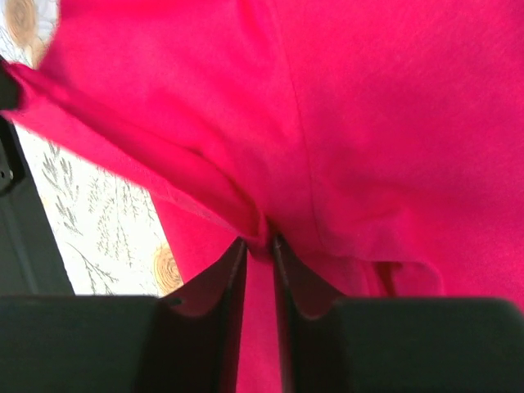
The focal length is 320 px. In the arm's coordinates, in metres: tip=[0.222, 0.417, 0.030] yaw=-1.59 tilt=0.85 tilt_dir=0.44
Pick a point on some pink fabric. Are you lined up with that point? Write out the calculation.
Pink fabric: at (352, 127)
Where the gripper would land if lowered vertically: (259, 241)
Gap right in the picture ≈ 0.043 m
Gap up in the picture ≈ 0.050 m
Picture right, in the arm's axes = (cos(yaw), sin(yaw)) = (cos(-1.59), sin(-1.59)) = (-0.019, -1.000)
Picture up, in the arm's axes = (-sin(yaw), cos(yaw)) = (1.000, -0.019)
Move = gap right · picture right + gap up · picture up = 0.043 · (-0.019, -1.000) + 0.050 · (1.000, -0.019) = (0.049, -0.044) m
Target = tip + move = (0.222, 0.417) + (0.049, -0.044) = (0.271, 0.373) m
Distance to move = √(0.049² + (-0.044)²) = 0.066 m
Lined up (within 0.02 m)? 0.066 ≥ 0.02, so no
